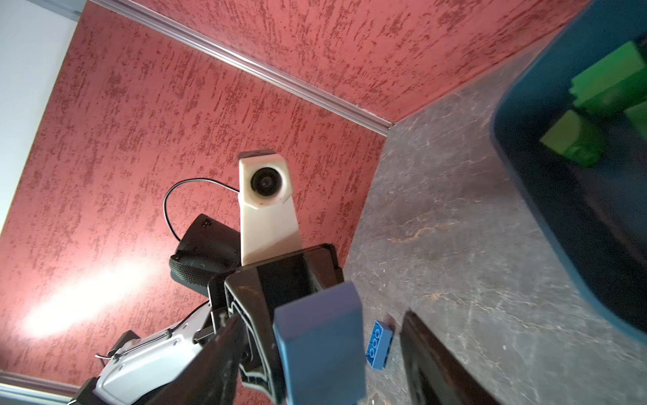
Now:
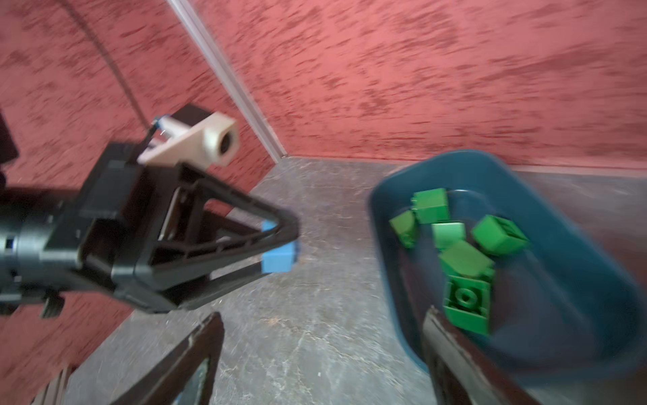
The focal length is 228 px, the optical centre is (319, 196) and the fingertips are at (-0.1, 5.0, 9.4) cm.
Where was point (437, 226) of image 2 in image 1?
[635, 110]
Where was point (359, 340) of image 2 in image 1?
[547, 305]
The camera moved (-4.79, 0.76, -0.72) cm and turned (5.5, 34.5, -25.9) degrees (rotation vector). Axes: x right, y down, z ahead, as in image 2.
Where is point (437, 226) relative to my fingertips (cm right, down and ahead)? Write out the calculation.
Same point in image 1: (635, 110)
Lens distortion: small
Corrected for the turn = (635, 110) rotated by (-5.5, -34.5, 25.9) degrees = (401, 227)
Shift in x = 401 - 437 = -36 px
Pixels from centre = 401 - 319 = 82 px
Depth = (focal length * move right - pixels from centre * move ahead) / shift = (228 * (-4.79) - 82 * (-0.72)) / (-36) = (-1092.12 - (-59.04)) / (-36) = -1033.08 / (-36) = 28.7 cm
Right of the camera ~ 15.0 cm
Down from the camera ~ 3.5 cm
Offset = (right, down, depth) - fingertips = (15.0, 3.5, 28.7) - (-0.1, 5.0, 9.4) = (15.1, -1.5, 19.3) cm
Between the fingers? no
